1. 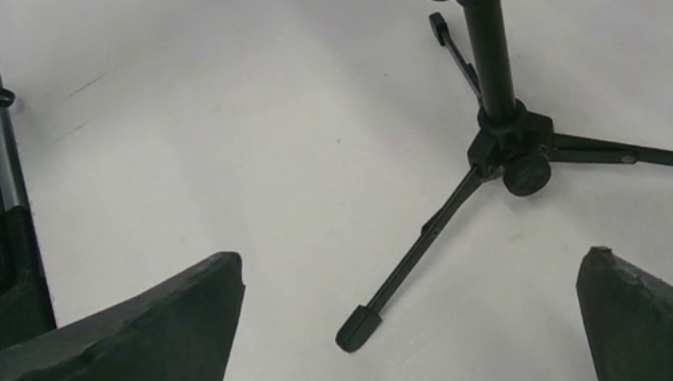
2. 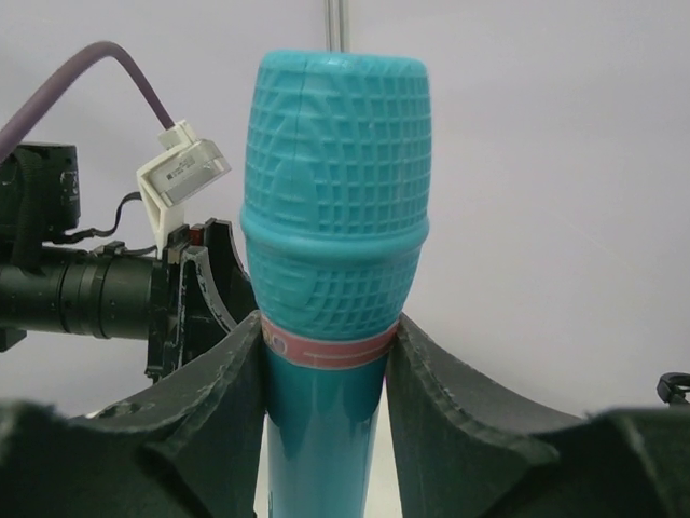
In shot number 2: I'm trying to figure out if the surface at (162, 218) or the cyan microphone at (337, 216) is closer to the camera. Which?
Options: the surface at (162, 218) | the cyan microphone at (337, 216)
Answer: the cyan microphone at (337, 216)
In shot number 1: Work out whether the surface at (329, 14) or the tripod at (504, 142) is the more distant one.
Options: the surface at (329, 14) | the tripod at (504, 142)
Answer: the surface at (329, 14)
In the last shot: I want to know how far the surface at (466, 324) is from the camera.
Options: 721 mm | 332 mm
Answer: 721 mm
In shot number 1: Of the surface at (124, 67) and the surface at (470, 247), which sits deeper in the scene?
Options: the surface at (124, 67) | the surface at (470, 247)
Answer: the surface at (124, 67)
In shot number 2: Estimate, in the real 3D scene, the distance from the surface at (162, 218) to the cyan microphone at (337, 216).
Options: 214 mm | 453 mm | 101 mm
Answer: 214 mm
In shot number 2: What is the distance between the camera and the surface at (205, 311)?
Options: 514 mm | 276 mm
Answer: 276 mm
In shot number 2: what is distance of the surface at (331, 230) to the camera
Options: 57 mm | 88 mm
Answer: 88 mm
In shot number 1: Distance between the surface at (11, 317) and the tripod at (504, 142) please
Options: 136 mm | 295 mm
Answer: 295 mm
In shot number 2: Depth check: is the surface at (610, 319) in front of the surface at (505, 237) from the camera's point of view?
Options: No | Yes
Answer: Yes
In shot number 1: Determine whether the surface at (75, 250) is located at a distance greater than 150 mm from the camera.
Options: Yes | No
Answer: Yes
